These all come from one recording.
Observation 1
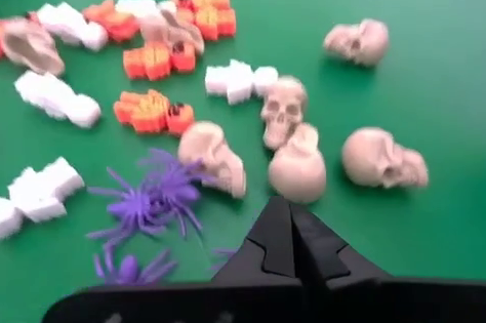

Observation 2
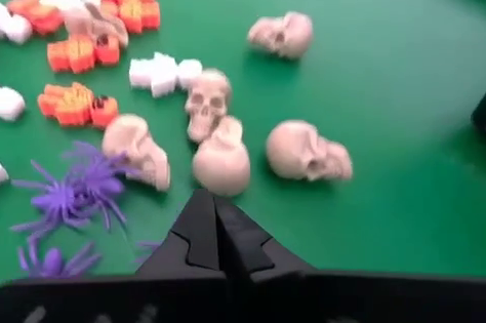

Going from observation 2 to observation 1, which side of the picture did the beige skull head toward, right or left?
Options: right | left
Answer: right
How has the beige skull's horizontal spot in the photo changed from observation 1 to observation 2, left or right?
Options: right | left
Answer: left
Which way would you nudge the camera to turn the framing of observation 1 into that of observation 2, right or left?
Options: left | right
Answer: right
